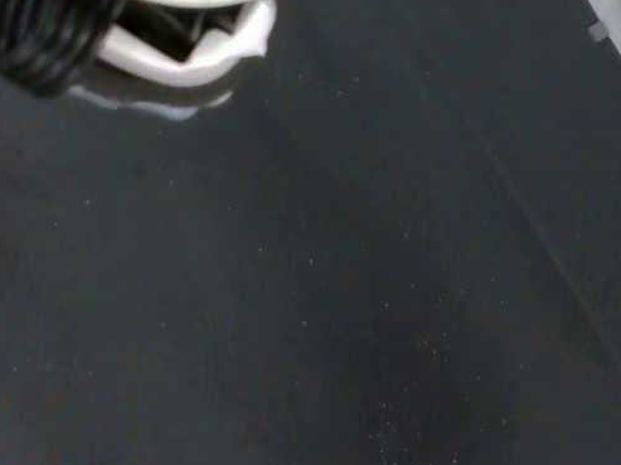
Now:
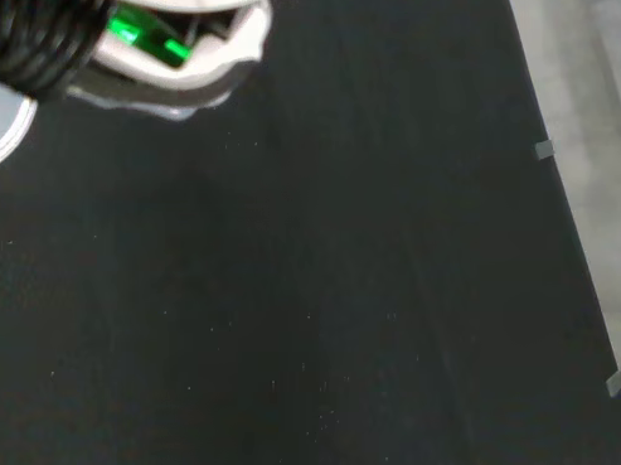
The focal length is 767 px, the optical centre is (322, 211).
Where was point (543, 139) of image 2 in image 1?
[594, 21]
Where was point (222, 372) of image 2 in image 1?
[332, 300]
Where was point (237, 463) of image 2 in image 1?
[372, 390]
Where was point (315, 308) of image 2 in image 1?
[409, 223]
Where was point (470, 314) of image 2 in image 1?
[568, 207]
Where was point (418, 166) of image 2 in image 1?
[475, 67]
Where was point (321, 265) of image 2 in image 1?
[404, 179]
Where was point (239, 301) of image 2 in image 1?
[331, 227]
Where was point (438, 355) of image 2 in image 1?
[547, 254]
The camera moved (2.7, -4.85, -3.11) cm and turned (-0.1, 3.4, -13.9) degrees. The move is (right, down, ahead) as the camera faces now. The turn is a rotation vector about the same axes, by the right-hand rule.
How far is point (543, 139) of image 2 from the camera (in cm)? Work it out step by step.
Match in image 1: (594, 21)
Lens distortion: small
With the camera's turn undone = (594, 21) rotated by (0.1, -3.4, 13.9) degrees = (581, 88)
Parallax in y = 88 - 139 = -51 px
Pixels from centre = 88 - 211 = -123 px
Depth = (focal length * move down - pixels from centre * move ahead) / parallax = (767 * (-4.85) - (-123) * (-3.11)) / (-51) = (-3719.95 - 382.53) / (-51) = -4102.48 / (-51) = 80.4 cm
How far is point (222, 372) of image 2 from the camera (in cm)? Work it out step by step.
Match in image 1: (332, 300)
Lens distortion: small
With the camera's turn undone = (332, 300) rotated by (0.1, -3.4, 13.9) degrees = (265, 293)
Parallax in y = 293 - 372 = -79 px
Pixels from centre = 293 - 211 = 82 px
Depth = (focal length * move down - pixels from centre * move ahead) / parallax = (767 * (-4.85) - 82 * (-3.11)) / (-79) = (-3719.95 - (-255.02)) / (-79) = -3464.93 / (-79) = 43.9 cm
